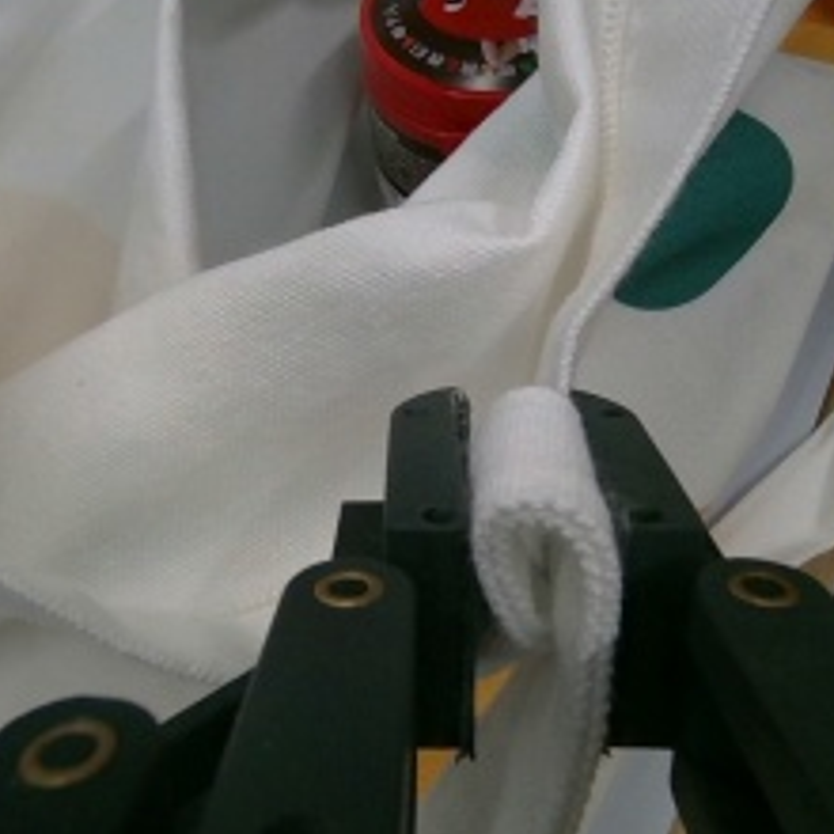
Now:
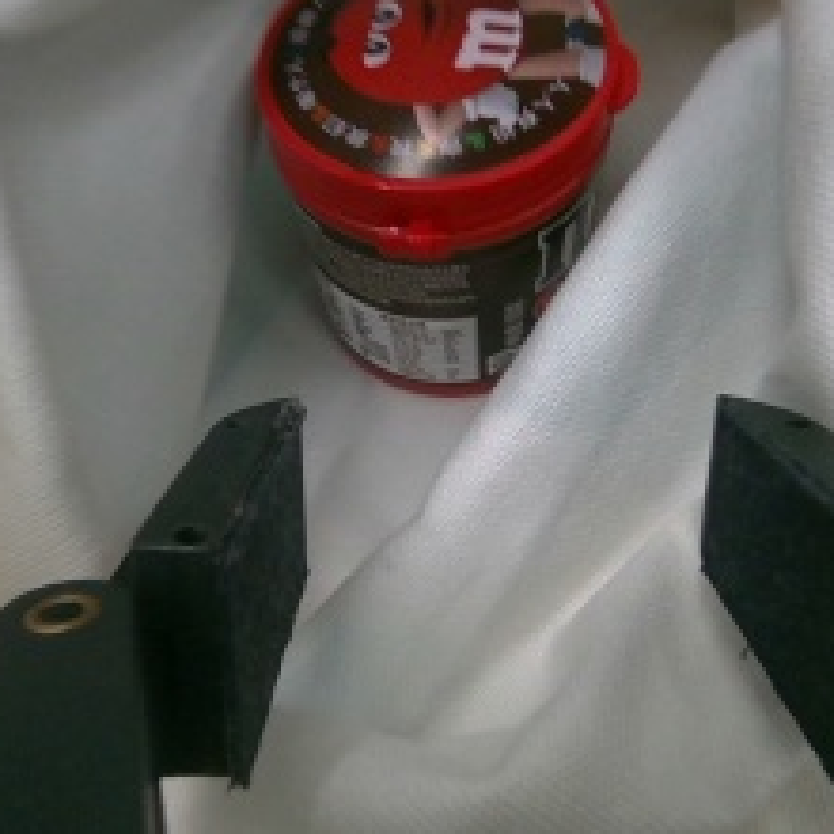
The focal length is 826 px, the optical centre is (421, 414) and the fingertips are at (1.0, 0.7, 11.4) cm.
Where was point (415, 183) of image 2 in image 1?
[476, 94]
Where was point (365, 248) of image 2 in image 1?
[430, 151]
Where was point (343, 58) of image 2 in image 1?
[428, 5]
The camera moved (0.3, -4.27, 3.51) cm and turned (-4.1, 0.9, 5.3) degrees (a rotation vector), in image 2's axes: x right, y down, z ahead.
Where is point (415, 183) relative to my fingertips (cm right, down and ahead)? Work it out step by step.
Match in image 1: (476, 94)
Lens distortion: small
Without the rotation = (476, 94) rotated by (4.1, -0.9, -5.3) degrees = (431, 21)
Parallax in y = 21 - 183 = -162 px
Pixels from centre = 21 - 414 = -393 px
Depth = (focal length × move down - pixels from centre × move ahead) / parallax = (826 × (-4.27) - (-393) × 3.51) / (-162) = (-3527.02 - (-1379.43)) / (-162) = -2147.59 / (-162) = 13.3 cm
Right of the camera = (x - centre x) × depth / focal length = (415 - 421) × 13.3 / 826 = -0.1 cm
Down from the camera = (y - centre y) × depth / focal length = (183 - 414) × 13.3 / 826 = -3.7 cm
Offset = (right, down, depth) - fingertips = (-0.1, -3.7, 13.3) - (1.0, 0.7, 11.4) = (-1.1, -4.4, 1.9) cm
Would the fingertips close on that exact spot? no
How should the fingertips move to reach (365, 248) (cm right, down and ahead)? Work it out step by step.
Match in image 1: (430, 151)
Lens distortion: small
Without the rotation = (430, 151) rotated by (4.1, -0.9, -5.3) degrees = (389, 85)
Parallax in y = 85 - 248 = -163 px
Pixels from centre = 85 - 414 = -329 px
Depth = (focal length × move down - pixels from centre × move ahead) / parallax = (826 × (-4.27) - (-329) × 3.51) / (-163) = (-3527.02 - (-1154.79)) / (-163) = -2372.23 / (-163) = 14.6 cm
Right of the camera = (x - centre x) × depth / focal length = (365 - 421) × 14.6 / 826 = -1.0 cm
Down from the camera = (y - centre y) × depth / focal length = (248 - 414) × 14.6 / 826 = -2.9 cm
Offset = (right, down, depth) - fingertips = (-1.0, -2.9, 14.6) - (1.0, 0.7, 11.4) = (-2.0, -3.6, 3.2) cm
Would the fingertips close on that exact spot? no
